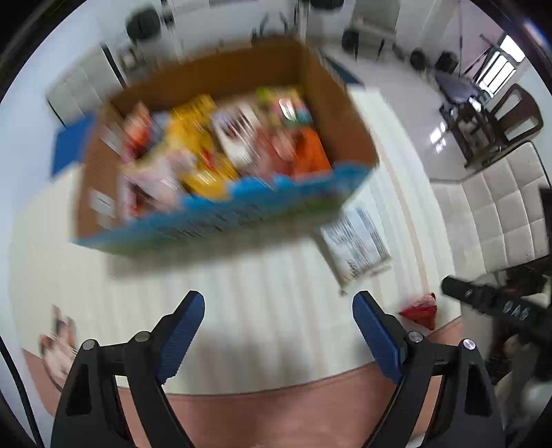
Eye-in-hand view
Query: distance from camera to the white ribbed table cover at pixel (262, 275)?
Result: 25.7 cm
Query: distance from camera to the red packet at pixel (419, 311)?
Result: 23.3 cm
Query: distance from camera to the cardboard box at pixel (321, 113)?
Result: 26.6 cm
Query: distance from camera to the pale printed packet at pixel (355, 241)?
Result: 25.0 cm
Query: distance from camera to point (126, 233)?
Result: 16.9 cm
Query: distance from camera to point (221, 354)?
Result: 23.2 cm
